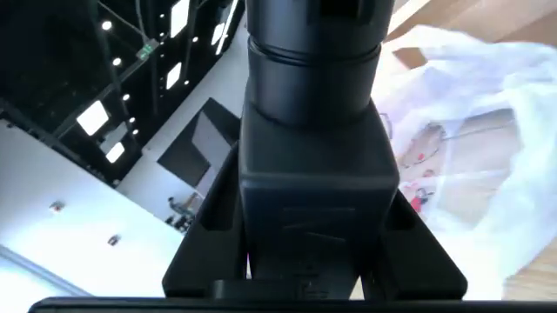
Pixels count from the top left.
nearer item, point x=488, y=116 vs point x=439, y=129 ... point x=488, y=116
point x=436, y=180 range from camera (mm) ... 383
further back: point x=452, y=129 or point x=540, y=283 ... point x=452, y=129
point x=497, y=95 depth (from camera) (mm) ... 349
